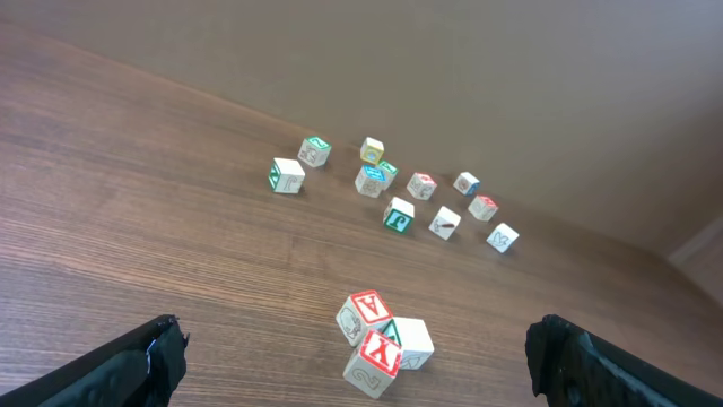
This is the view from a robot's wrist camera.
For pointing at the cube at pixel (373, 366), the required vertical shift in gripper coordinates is down.
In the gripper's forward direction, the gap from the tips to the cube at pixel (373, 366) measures 0.108 m.
